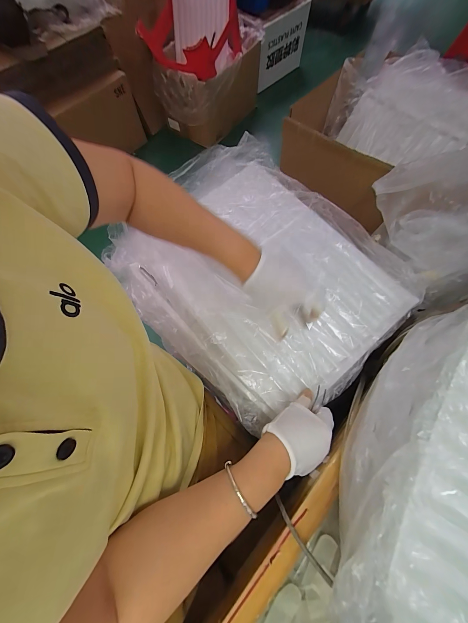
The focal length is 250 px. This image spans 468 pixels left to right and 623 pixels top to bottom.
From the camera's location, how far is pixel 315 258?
17.83 inches

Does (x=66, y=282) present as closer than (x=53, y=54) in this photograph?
Yes

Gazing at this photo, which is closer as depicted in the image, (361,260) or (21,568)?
(21,568)

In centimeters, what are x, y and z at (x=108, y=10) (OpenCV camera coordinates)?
(-51.6, -124.1, 102.5)

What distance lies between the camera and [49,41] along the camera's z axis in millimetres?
1012

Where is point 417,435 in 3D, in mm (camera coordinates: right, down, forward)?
(180, 122, 243)

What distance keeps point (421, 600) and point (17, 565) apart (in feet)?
0.955

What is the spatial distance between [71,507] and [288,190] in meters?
0.545

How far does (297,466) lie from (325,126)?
0.813 meters

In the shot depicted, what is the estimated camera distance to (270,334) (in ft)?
1.334

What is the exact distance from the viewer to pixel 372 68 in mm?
629

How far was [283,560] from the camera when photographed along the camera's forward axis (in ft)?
0.928

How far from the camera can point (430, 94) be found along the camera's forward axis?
0.574 meters

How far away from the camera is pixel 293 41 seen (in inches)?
60.54

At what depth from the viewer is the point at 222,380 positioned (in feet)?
1.344

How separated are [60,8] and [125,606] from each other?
5.822 ft

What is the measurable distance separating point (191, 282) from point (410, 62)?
0.774m

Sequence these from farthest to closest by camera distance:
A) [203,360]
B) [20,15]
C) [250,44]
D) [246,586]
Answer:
[250,44]
[20,15]
[203,360]
[246,586]

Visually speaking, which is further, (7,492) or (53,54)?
(53,54)

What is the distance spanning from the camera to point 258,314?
16.05 inches

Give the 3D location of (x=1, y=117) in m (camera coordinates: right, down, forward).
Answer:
(-0.165, -0.137, 0.176)

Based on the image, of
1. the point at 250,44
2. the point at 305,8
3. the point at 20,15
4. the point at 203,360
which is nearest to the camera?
the point at 203,360

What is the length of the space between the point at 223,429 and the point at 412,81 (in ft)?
2.973
